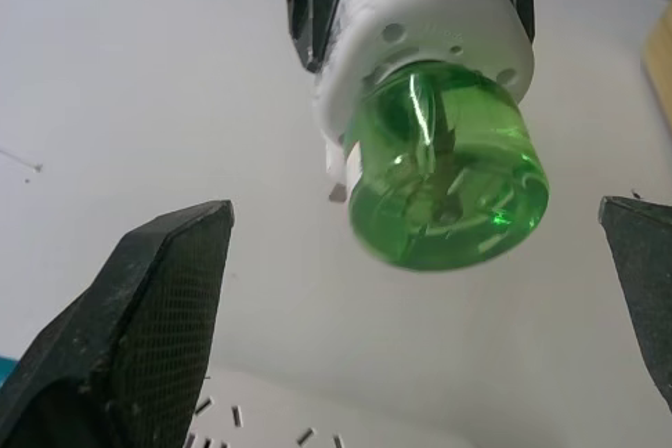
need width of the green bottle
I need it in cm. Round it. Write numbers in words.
five centimetres
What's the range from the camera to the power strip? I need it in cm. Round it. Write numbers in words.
twenty-one centimetres
